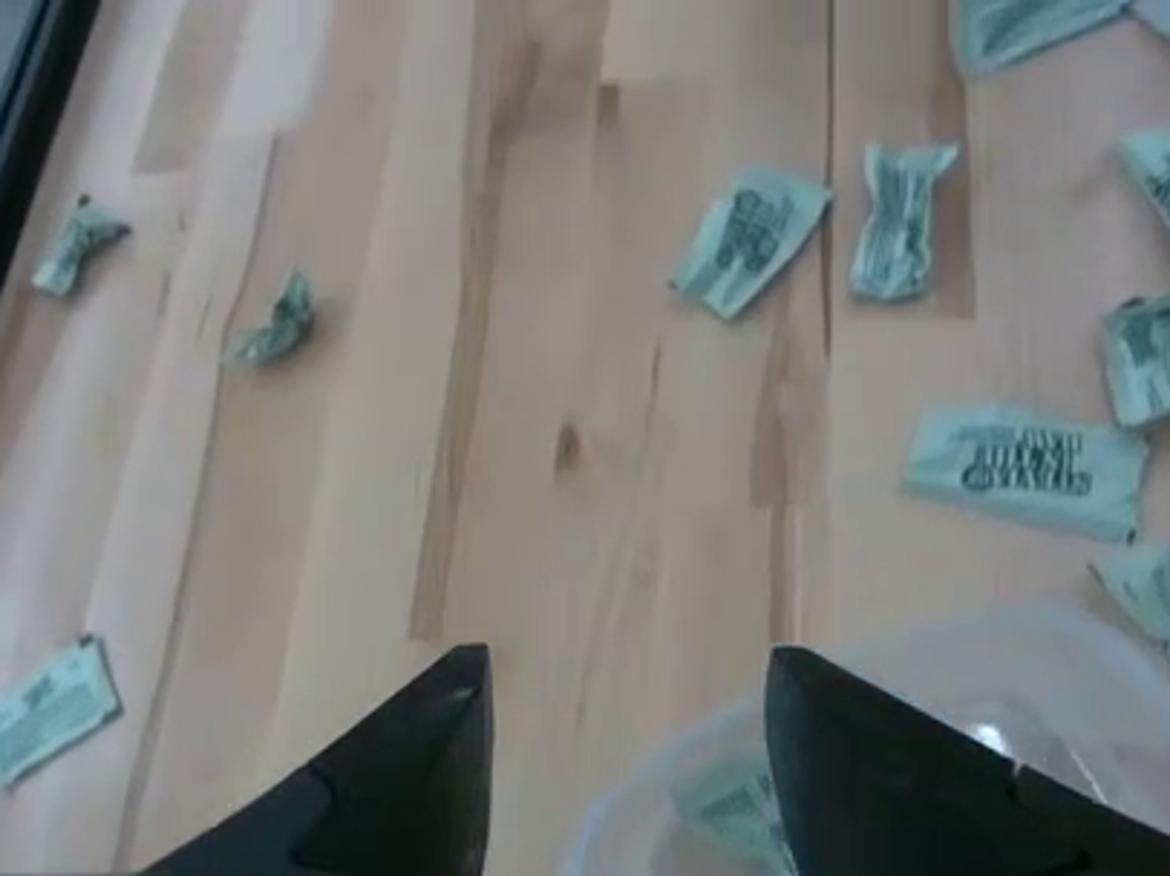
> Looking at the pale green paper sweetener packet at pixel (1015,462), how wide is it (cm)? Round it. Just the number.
3
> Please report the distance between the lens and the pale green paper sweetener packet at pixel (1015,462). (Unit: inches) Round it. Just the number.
10
